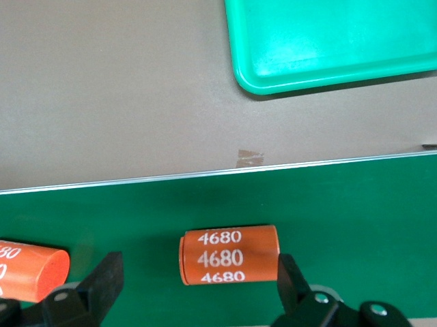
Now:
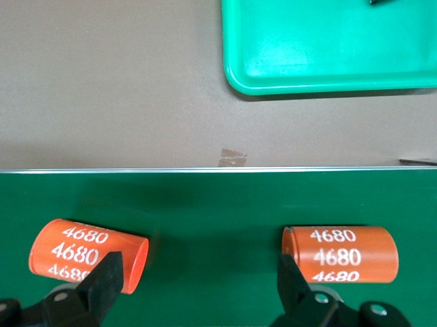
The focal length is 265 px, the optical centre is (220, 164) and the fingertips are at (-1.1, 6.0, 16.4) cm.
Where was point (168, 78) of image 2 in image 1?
[180, 86]
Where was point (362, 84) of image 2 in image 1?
[375, 72]
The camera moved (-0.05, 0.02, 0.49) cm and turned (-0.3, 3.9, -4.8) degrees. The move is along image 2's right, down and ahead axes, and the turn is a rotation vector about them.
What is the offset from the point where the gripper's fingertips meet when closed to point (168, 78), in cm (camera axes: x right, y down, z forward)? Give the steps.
Match in image 1: (180, 86)
Lens distortion: small
Corrected for the turn = (180, 86) rotated by (0.3, -3.9, 4.8) degrees = (168, 80)
Parallax in y = 80 − 78 = 2 px, too small to triangulate
Depth ≈ 29.2 cm
Right of the camera = (x − centre x) × depth / focal length = (168 − 220) × 29.2 / 265 = -5.7 cm
Down from the camera = (y − centre y) × depth / focal length = (78 − 164) × 29.2 / 265 = -9.5 cm
Offset = (right, down, depth) − fingertips = (-5.7, -9.5, 29.2) − (-1.1, 6.0, 16.4) = (-4.6, -15.5, 12.8) cm
Is that point where the fingertips would close? no
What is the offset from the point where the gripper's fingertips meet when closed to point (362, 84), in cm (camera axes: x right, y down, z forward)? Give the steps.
Match in image 1: (375, 72)
Lens distortion: small
Corrected for the turn = (375, 72) rotated by (0.3, -3.9, 4.8) degrees = (359, 86)
Parallax in x = 359 − 362 = -3 px, too small to triangulate
Depth ≈ 26.7 cm
Right of the camera ≈ 14.5 cm
Down from the camera ≈ -8.1 cm
Offset = (right, down, depth) − fingertips = (14.5, -8.1, 26.7) − (-1.1, 6.0, 16.4) = (15.6, -14.1, 10.3) cm
Is that point where the fingertips would close? no
